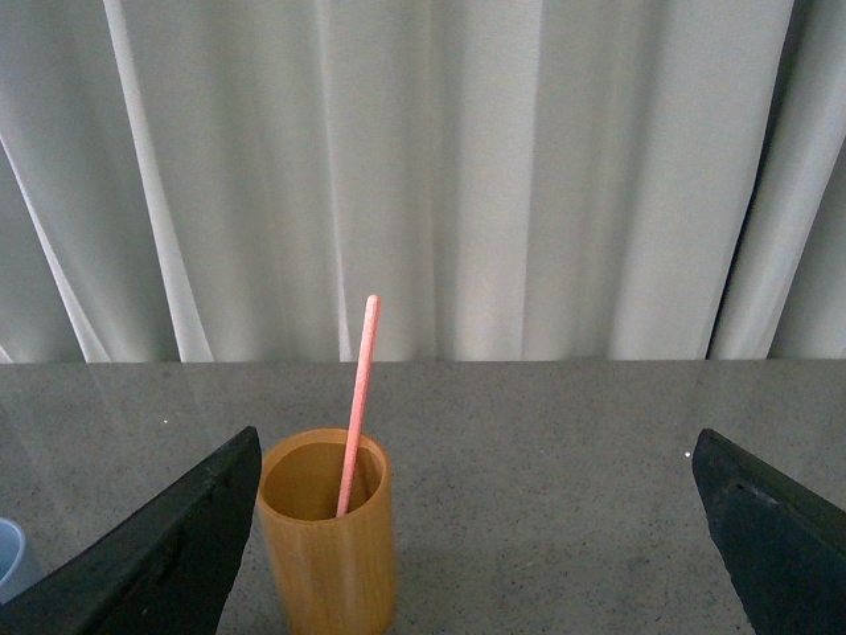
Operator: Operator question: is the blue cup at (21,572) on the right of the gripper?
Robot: no
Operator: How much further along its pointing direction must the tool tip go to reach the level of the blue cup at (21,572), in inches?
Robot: around 4.2 in
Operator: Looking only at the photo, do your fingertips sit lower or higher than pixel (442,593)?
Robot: higher
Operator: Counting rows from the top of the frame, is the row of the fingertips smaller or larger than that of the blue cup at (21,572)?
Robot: smaller
